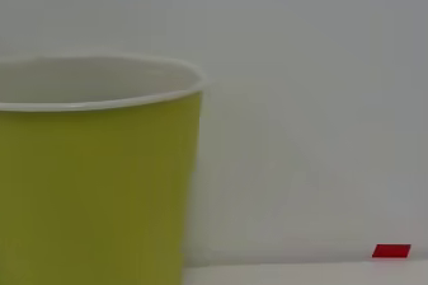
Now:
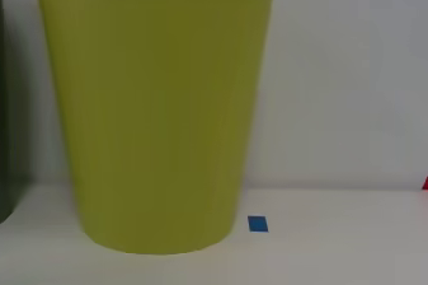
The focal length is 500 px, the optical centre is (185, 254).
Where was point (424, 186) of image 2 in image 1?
[374, 254]
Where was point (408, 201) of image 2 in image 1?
[357, 276]
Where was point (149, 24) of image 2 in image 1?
[62, 165]
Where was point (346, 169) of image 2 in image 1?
[294, 242]
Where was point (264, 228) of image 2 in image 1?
out of view
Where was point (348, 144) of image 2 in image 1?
[295, 218]
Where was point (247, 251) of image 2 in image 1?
out of view
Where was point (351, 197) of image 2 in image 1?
[300, 274]
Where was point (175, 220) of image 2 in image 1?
out of view
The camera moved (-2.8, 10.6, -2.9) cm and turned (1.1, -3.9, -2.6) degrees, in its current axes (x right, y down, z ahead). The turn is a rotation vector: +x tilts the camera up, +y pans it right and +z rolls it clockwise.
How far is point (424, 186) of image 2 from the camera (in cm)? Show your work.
Same point in image 1: (374, 254)
Lens distortion: small
Corrected for the turn = (374, 254) rotated by (-1.1, 3.9, 2.6) degrees = (414, 273)
Disparity in y = 273 - 186 = 87 px
Pixels from centre = 273 - 254 = 19 px
Depth = (focal length · move down - pixels from centre · move ahead) / disparity = (500 · 10.6 - 19 · (-2.9)) / 87 = (5300 - (-55.1)) / 87 = 5355.1 / 87 = 61.6 cm
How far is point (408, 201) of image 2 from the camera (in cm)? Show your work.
Same point in image 1: (357, 276)
Lens distortion: small
Corrected for the turn = (357, 276) rotated by (-1.1, 3.9, 2.6) degrees = (395, 295)
Disparity in y = 295 - 201 = 94 px
Pixels from centre = 295 - 254 = 41 px
Depth = (focal length · move down - pixels from centre · move ahead) / disparity = (500 · 10.6 - 41 · (-2.9)) / 94 = (5300 - (-118.9)) / 94 = 5418.9 / 94 = 57.6 cm
